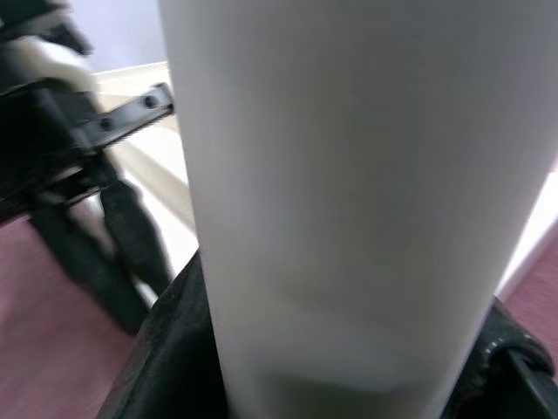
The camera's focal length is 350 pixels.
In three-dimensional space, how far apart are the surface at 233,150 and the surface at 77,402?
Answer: 19 centimetres
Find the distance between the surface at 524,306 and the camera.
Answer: 21 centimetres
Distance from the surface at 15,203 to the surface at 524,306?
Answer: 26 centimetres
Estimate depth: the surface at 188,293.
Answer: 6 centimetres
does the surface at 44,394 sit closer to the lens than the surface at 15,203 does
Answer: nope
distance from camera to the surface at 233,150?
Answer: 5 centimetres
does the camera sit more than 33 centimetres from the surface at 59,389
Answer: nope
